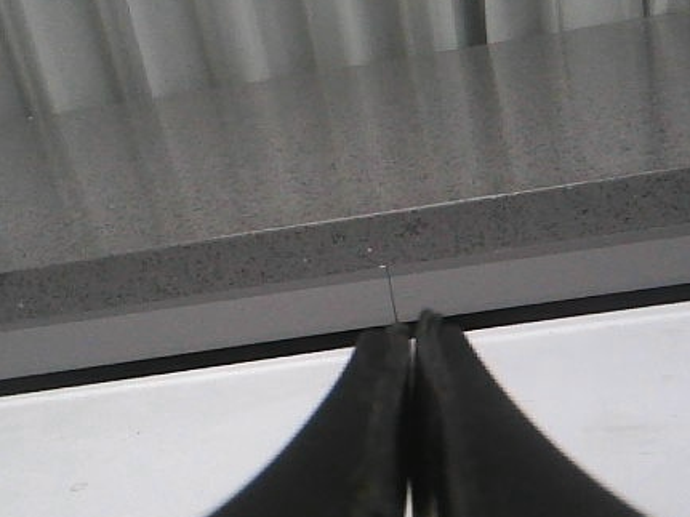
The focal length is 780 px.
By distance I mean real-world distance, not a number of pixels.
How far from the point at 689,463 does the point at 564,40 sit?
718 mm

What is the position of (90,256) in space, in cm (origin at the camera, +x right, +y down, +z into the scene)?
(-17.2, -0.2, 55.2)

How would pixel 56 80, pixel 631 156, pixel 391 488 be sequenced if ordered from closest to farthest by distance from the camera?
pixel 391 488 < pixel 631 156 < pixel 56 80

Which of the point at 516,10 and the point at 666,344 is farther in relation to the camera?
the point at 516,10

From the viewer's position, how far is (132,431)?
1.718 feet

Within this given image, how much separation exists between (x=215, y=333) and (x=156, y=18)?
0.687 m

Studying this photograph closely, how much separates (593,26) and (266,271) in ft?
2.375

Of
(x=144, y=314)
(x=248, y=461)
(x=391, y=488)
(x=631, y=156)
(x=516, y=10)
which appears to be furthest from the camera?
(x=516, y=10)

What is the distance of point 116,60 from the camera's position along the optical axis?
3.876 ft

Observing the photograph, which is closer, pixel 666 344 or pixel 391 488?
pixel 391 488

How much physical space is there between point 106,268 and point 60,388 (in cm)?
10.9

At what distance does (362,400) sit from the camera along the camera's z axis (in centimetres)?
9.9

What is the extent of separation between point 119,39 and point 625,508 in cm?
119.1

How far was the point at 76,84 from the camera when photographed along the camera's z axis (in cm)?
116.4

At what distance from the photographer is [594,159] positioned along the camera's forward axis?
52.8 centimetres

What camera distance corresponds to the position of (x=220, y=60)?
1153 mm

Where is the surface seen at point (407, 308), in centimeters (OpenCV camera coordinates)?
(4.4, 3.5, 55.3)

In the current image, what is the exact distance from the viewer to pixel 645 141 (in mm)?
542

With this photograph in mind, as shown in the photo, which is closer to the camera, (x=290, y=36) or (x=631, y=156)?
(x=631, y=156)

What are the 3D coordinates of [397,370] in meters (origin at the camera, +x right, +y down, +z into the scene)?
(0.007, 0.015, 0.109)

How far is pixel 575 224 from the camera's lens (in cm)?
50.1

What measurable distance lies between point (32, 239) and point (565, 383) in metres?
0.406

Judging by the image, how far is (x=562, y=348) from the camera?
0.501 metres
